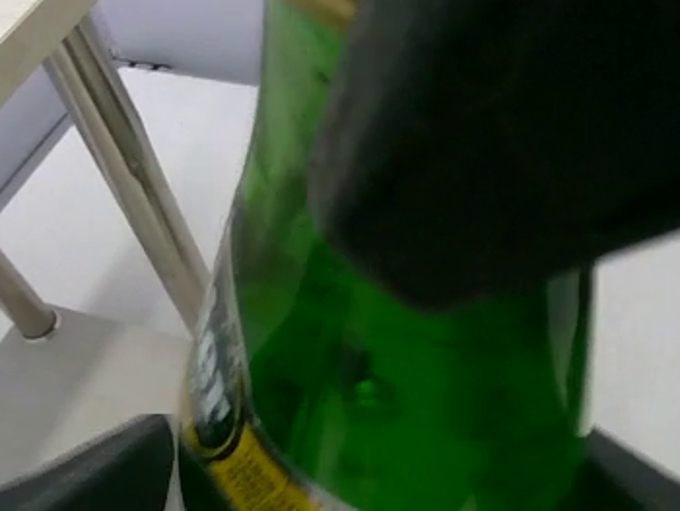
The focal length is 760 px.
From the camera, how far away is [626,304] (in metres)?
0.560

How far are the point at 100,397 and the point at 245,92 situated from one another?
0.402m

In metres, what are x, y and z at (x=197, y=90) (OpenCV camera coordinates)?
(-0.146, -0.169, 0.825)

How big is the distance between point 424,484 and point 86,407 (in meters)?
0.453

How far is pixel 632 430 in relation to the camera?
0.491m

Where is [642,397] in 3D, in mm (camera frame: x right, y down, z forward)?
(210, 98, 507)

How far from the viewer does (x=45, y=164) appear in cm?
78.7

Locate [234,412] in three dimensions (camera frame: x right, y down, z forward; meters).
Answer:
(-0.014, 0.021, 0.100)

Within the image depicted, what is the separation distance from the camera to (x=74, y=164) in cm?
77.8

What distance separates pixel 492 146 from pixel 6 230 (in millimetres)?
759

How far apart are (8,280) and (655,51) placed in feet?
1.677

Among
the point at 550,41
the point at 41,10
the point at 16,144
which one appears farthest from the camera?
the point at 16,144

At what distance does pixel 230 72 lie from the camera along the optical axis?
84.1 centimetres

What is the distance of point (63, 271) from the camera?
2.242 feet

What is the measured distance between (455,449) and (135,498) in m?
0.043

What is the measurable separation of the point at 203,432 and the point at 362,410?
0.100ft

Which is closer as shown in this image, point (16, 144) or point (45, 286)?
point (45, 286)

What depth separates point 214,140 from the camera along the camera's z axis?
2.510 feet

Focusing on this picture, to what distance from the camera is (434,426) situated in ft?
0.288

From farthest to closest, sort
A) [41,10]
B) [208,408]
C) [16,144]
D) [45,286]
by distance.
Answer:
1. [16,144]
2. [45,286]
3. [41,10]
4. [208,408]

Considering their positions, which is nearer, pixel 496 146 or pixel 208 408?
pixel 496 146

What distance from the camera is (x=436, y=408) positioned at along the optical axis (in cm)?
8.6
